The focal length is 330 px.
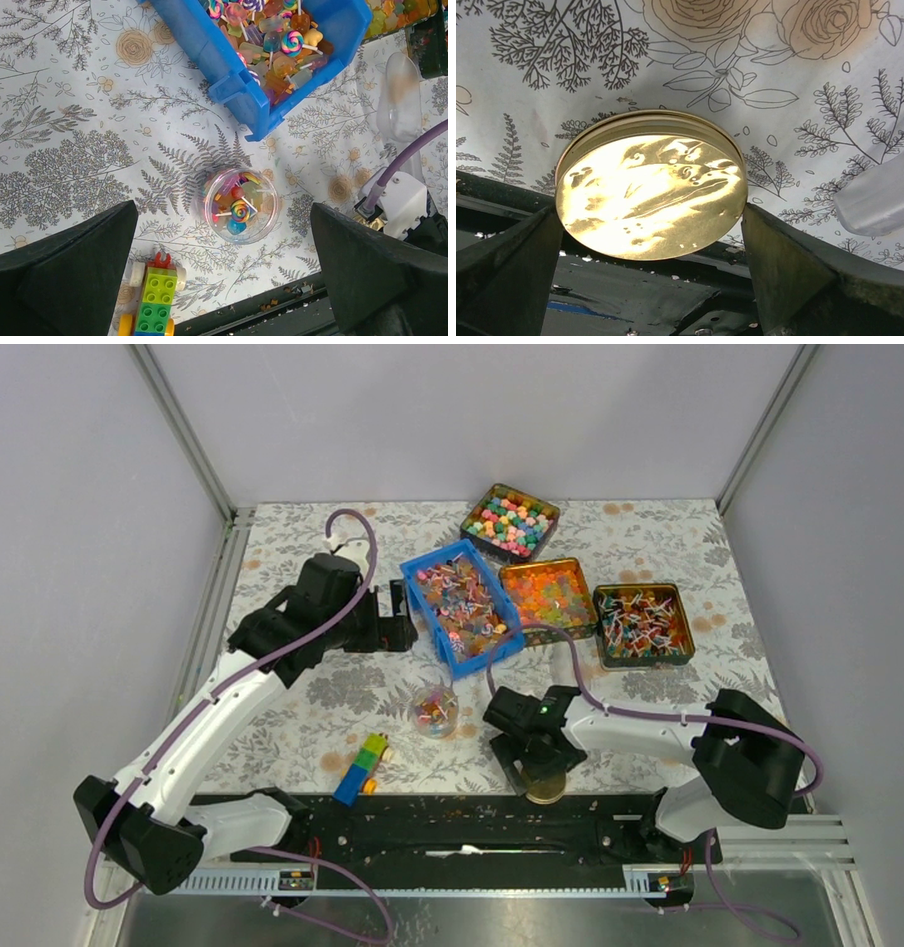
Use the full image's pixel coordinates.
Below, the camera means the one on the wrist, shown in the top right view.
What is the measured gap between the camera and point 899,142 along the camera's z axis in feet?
0.488

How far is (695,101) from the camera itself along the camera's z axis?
12.3 cm

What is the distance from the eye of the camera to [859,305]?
0.066 metres

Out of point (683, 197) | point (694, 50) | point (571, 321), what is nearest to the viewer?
point (694, 50)

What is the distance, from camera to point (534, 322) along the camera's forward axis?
109mm

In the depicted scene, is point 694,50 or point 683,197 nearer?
point 694,50

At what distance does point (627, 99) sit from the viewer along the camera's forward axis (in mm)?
118

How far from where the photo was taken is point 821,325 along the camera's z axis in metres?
0.081

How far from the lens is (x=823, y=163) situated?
0.502ft

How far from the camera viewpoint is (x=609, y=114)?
4.80 inches

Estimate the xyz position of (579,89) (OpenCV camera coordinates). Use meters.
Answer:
(-0.035, -0.028, 0.113)

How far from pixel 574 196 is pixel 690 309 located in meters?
0.151

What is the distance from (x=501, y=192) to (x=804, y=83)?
139 mm

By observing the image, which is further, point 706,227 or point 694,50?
point 706,227

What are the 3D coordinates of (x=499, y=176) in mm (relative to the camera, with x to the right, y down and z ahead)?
(-78, 4, 135)

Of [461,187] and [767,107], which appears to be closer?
[767,107]

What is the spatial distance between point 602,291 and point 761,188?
0.123m

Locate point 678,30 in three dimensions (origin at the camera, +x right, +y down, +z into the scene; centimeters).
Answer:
(-0.1, -4.3, 10.4)

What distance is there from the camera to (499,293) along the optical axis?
3.33 inches

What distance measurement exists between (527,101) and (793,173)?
0.381ft

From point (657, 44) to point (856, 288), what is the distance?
86mm

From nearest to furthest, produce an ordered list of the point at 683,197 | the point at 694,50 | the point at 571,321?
1. the point at 694,50
2. the point at 683,197
3. the point at 571,321

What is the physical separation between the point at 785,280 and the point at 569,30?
0.101 m
